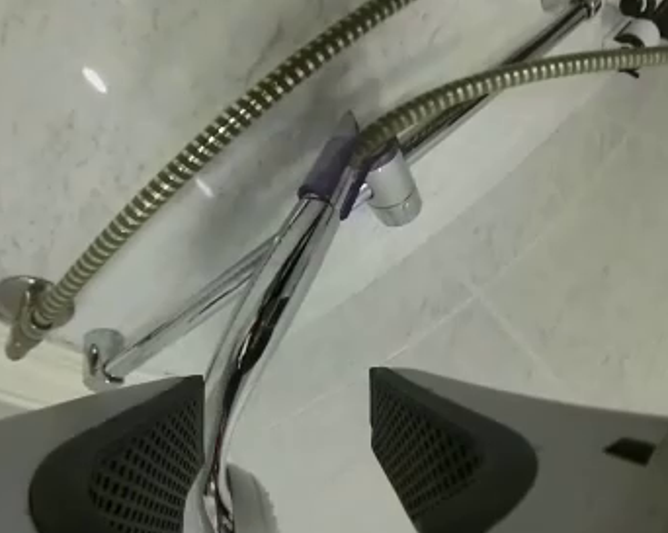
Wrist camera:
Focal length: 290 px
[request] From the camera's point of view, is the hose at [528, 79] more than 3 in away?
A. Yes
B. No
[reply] A.
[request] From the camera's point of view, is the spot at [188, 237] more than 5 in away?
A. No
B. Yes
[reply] B.
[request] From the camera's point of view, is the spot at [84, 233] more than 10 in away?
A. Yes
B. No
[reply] B.
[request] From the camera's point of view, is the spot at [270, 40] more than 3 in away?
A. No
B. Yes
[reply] B.
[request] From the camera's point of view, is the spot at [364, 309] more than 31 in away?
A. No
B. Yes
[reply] A.
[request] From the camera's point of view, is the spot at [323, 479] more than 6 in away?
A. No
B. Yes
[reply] B.
